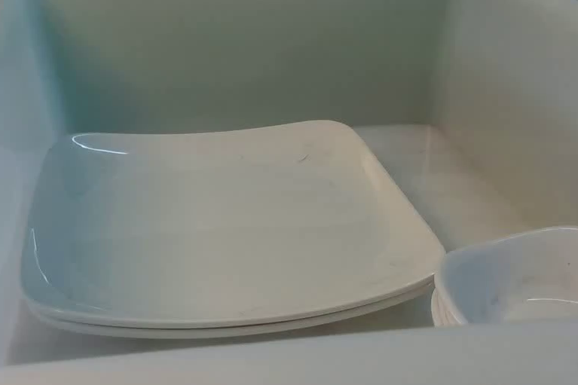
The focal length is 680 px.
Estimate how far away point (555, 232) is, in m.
0.36
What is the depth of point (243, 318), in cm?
33.5
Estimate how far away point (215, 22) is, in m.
0.55
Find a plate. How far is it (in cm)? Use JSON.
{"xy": [237, 227], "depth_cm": 43.2}
